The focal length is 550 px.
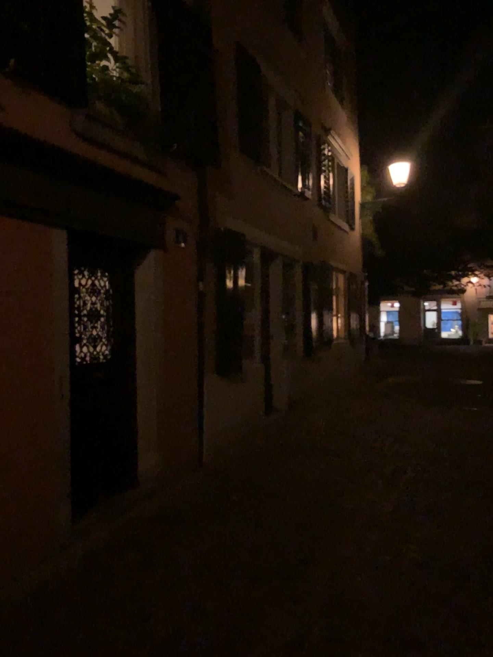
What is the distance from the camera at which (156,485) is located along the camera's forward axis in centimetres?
466

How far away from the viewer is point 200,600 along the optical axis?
2951 mm

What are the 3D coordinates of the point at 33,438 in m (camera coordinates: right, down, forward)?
(-1.27, 0.70, 3.30)

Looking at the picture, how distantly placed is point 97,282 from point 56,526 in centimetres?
174

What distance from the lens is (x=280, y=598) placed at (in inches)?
117

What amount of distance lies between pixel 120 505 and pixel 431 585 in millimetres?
2285

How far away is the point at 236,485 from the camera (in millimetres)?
4734

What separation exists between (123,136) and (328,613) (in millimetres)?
3421

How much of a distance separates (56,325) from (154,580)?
164cm

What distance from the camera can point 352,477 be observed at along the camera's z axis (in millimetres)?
4922

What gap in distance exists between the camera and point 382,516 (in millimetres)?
4012

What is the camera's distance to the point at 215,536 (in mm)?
3730

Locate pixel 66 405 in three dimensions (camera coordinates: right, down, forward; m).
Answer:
(-1.16, 0.55, 3.58)

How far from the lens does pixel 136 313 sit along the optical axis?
452 centimetres

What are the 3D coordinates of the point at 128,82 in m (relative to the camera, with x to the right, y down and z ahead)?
(-0.87, -1.78, 4.11)

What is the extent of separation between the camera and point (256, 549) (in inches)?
139
